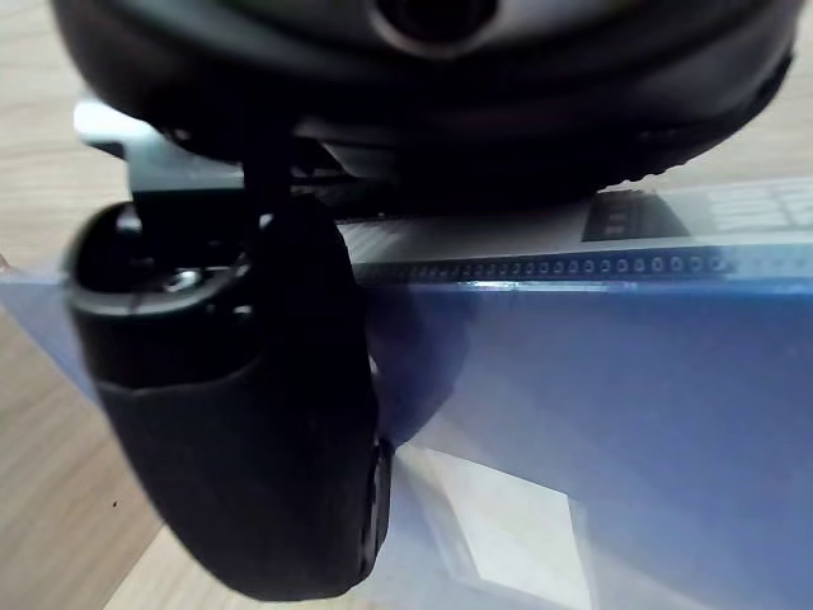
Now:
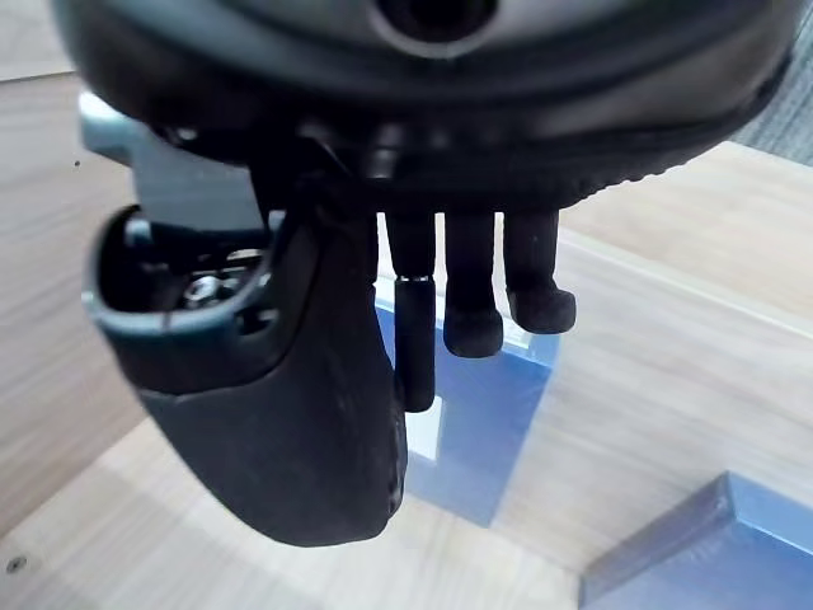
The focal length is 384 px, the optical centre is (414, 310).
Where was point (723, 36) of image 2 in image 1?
on the gripper
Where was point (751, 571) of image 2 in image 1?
out of view
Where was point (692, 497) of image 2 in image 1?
out of view
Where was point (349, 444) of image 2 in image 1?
on the gripper
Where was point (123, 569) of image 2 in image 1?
out of view
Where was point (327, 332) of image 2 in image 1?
on the gripper
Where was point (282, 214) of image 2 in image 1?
on the gripper
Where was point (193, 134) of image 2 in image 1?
on the gripper
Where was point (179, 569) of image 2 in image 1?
out of view
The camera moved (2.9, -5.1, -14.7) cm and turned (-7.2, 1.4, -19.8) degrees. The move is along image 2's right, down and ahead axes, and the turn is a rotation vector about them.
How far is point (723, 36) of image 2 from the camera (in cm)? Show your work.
Same point in image 1: it moves with the camera, so can't triangulate
Depth ≈ 3.8 cm
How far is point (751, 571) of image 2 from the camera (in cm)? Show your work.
Same point in image 1: out of view, so can't triangulate
Depth ≈ 25.3 cm
